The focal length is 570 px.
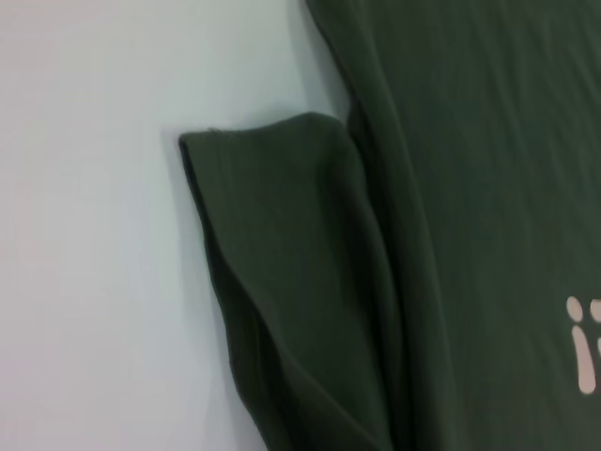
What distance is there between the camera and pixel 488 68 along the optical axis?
34.3cm

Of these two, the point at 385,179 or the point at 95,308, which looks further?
the point at 385,179

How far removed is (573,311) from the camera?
30.5cm

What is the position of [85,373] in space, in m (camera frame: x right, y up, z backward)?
(-0.063, -0.044, -0.176)

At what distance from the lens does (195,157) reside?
21.7 centimetres

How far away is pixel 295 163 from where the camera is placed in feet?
0.788

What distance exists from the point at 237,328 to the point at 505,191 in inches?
7.13

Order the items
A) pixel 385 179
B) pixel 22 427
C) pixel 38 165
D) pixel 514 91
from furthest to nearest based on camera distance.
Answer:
pixel 514 91 > pixel 385 179 > pixel 38 165 > pixel 22 427

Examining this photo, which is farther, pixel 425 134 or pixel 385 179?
pixel 425 134

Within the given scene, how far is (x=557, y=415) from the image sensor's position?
0.885ft

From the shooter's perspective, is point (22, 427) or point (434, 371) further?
point (434, 371)

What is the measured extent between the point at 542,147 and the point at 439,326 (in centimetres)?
17.5

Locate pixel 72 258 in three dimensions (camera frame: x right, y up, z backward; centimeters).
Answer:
(-7.1, -1.0, -18.6)

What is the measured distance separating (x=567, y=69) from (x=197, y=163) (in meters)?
0.297

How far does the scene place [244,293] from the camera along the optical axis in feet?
0.692

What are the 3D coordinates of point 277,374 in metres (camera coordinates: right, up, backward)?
(-0.006, -0.052, -0.206)

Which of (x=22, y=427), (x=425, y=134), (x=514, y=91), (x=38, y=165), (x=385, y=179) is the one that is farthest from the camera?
(x=514, y=91)

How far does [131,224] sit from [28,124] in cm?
4.7

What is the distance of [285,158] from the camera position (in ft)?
0.783

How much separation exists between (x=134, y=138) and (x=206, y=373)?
8.9 cm

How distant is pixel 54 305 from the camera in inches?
7.03

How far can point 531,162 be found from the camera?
33.5cm
